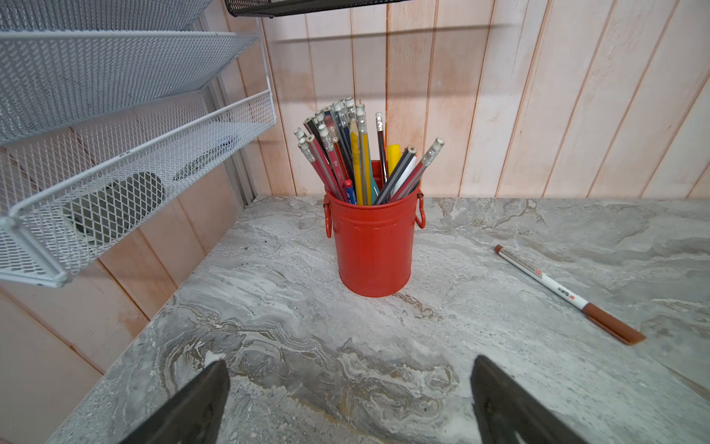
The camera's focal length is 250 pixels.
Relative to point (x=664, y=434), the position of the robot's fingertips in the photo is higher.
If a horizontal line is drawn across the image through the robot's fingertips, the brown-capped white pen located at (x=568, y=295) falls above it.
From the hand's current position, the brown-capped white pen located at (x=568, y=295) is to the right.
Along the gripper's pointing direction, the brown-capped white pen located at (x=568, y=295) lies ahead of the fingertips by 5.2 inches.
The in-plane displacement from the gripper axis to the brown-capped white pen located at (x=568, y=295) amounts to 8.8 inches to the right and 3.3 inches down.
